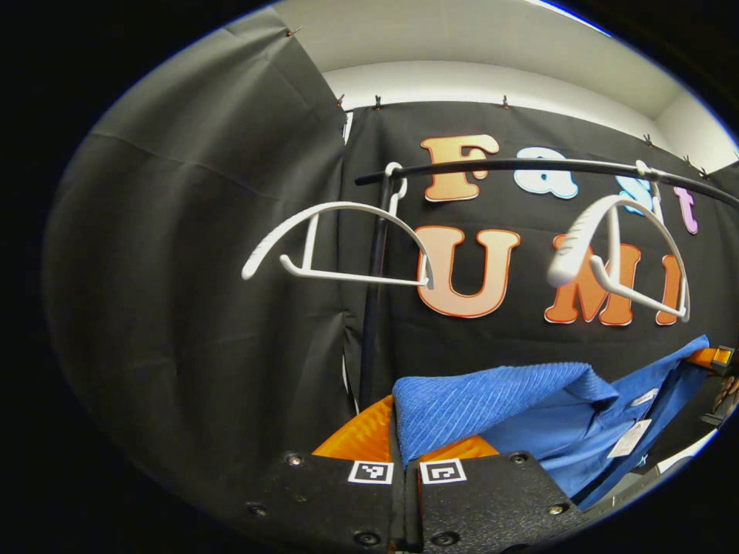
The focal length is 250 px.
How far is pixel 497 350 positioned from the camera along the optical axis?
0.635m

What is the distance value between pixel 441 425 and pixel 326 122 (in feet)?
3.248

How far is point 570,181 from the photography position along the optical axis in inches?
21.30

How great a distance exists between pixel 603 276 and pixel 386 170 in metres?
0.289

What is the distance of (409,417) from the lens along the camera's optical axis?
0.098 meters

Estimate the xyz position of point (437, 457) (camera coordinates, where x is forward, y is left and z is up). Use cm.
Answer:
(7.1, -2.4, -8.3)

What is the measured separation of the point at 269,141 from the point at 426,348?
0.807m

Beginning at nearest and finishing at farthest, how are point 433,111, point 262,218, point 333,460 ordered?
1. point 333,460
2. point 262,218
3. point 433,111

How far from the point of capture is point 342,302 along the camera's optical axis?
0.811 m

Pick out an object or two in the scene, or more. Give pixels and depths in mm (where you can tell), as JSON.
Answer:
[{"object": "blue garment", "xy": [569, 419]}, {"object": "black rail", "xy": [569, 165], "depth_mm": 177}]

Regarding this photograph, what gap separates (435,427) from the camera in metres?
0.088

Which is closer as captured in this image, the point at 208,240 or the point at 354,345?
the point at 208,240

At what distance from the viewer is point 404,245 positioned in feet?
2.590

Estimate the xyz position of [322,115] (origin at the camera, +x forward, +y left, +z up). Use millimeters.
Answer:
(697, 196, 658)

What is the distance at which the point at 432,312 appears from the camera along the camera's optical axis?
0.723 metres

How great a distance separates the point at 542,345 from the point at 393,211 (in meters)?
0.639

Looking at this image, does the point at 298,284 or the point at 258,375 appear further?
the point at 298,284

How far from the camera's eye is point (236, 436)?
0.381 m
